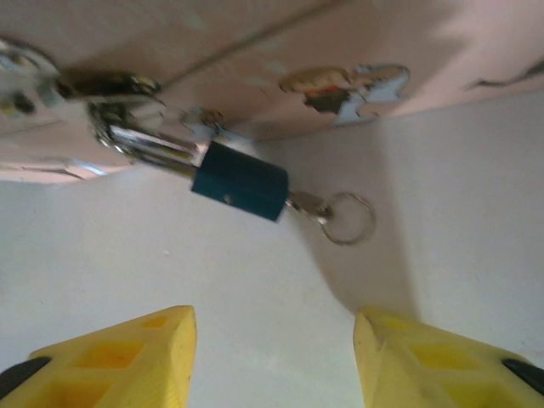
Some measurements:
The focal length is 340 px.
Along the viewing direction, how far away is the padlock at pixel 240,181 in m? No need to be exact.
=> 0.09 m
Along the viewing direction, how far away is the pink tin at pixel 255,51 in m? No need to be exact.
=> 0.06 m
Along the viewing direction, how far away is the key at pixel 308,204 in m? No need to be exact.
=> 0.11 m
